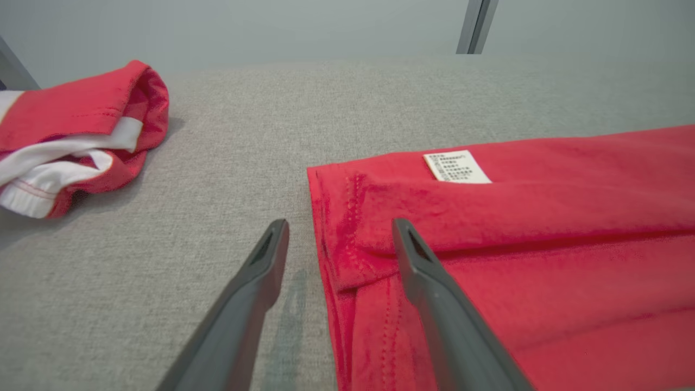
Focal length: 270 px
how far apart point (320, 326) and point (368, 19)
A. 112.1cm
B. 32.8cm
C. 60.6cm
C
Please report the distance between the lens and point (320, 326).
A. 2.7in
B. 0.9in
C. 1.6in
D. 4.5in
D
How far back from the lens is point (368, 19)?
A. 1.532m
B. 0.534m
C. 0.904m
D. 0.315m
B
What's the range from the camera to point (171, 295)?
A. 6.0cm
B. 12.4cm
B
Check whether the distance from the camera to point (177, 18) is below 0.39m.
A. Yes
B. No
B
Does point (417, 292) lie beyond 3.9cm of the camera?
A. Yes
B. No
A
